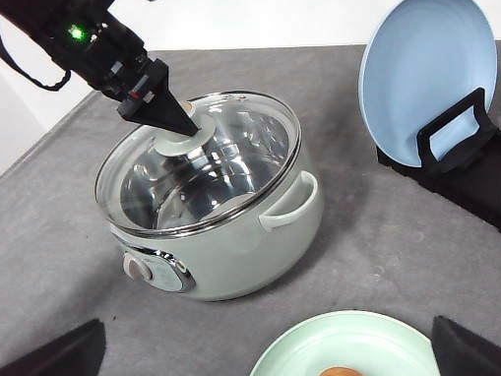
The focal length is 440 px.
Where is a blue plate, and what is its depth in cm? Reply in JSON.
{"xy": [431, 51], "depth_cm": 53.6}
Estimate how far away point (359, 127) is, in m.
0.671
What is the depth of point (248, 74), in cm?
87.5
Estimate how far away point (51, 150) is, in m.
0.903
